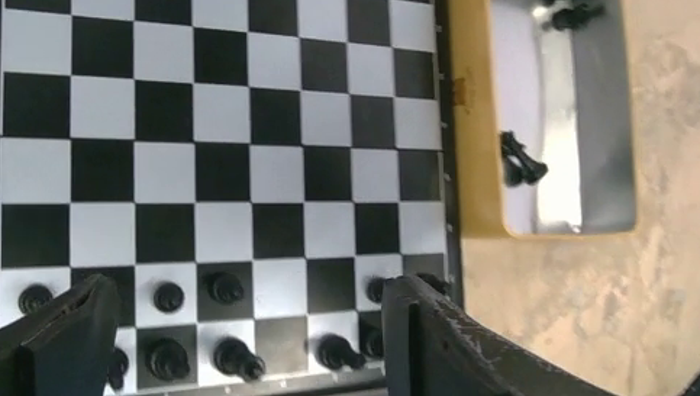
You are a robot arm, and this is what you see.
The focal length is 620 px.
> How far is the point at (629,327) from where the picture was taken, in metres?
0.487
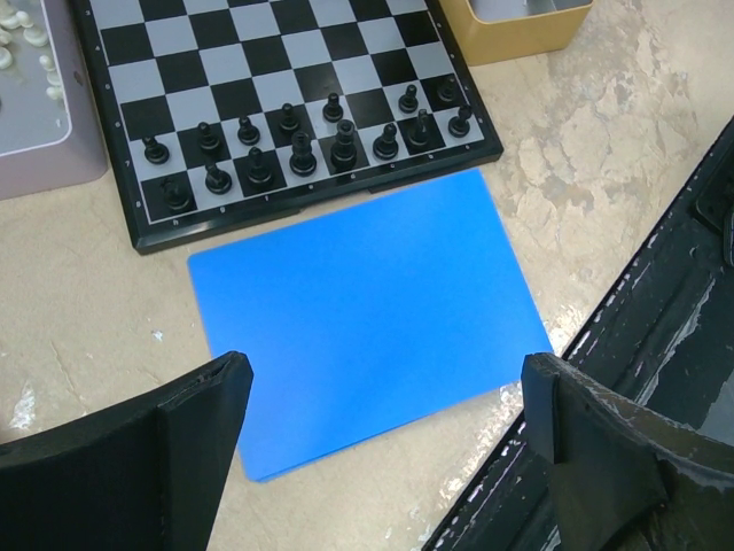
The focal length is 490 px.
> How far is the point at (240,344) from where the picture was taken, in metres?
0.341
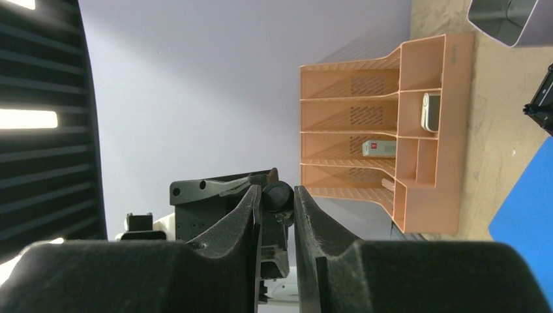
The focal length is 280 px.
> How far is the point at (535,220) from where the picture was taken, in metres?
0.303
